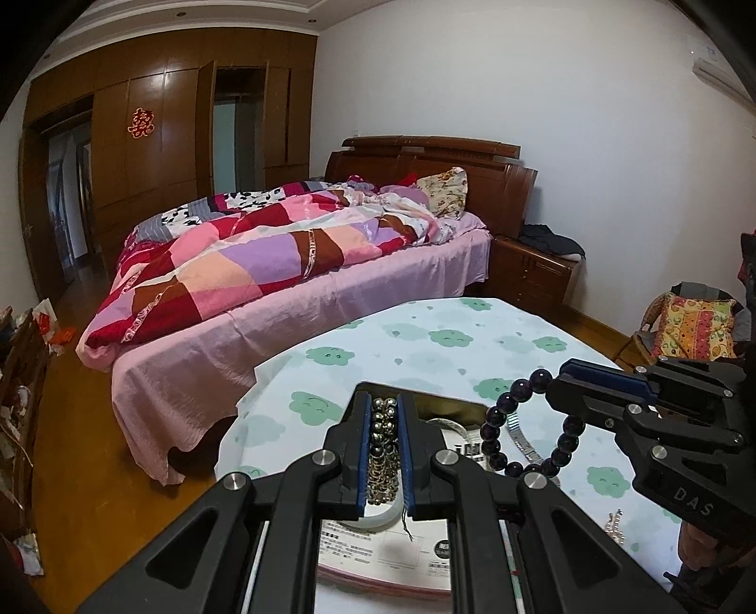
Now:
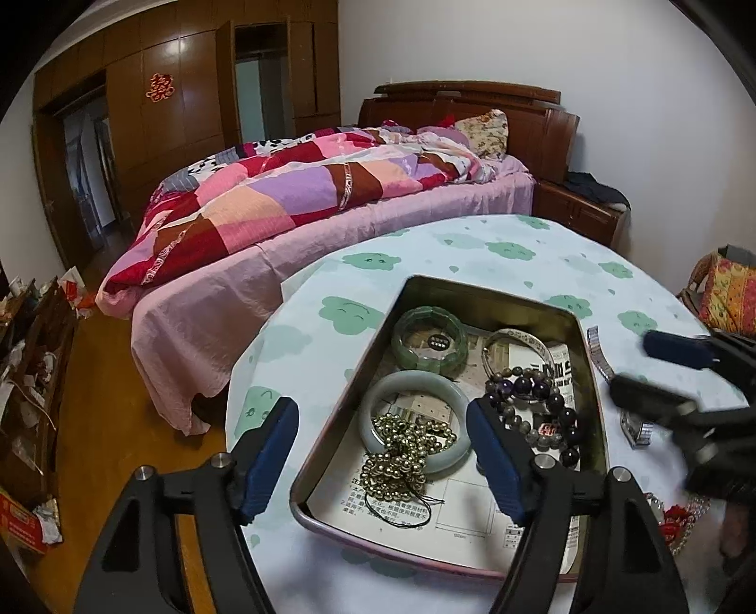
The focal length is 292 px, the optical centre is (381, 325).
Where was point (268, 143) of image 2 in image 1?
[238, 195]
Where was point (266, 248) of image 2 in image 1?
[236, 316]
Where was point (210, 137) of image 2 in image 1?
[184, 181]
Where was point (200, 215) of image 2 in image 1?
[174, 277]
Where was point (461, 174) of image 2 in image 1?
[419, 236]
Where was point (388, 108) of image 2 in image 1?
[354, 162]
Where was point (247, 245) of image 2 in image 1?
[219, 312]
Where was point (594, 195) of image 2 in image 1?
[549, 247]
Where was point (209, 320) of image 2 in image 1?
[184, 382]
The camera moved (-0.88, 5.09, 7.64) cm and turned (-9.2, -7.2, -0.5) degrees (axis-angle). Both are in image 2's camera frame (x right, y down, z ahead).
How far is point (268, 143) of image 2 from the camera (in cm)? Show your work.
Match in image 1: (238, 195)
Lens distortion: too large to triangulate
Estimated depth ≈ 168.2 cm
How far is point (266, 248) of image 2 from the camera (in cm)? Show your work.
Match in image 1: (236, 316)
Lens distortion: too large to triangulate
Estimated depth ≈ 70.8 cm
